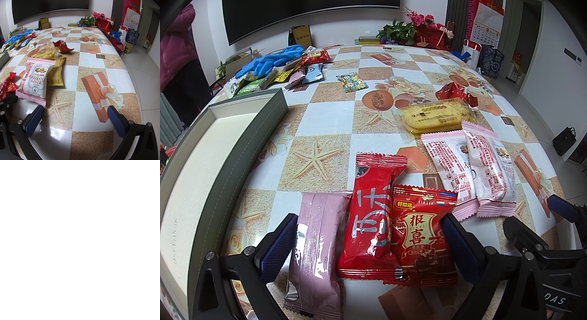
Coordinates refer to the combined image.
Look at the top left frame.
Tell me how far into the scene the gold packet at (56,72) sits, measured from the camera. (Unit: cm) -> 13.2
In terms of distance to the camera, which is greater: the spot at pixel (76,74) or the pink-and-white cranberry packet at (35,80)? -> spot at pixel (76,74)
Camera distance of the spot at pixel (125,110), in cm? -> 10.4
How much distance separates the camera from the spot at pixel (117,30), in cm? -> 112.5
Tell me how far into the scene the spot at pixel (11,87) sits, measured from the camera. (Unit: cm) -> 10.2
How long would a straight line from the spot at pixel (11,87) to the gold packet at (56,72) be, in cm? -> 10.0
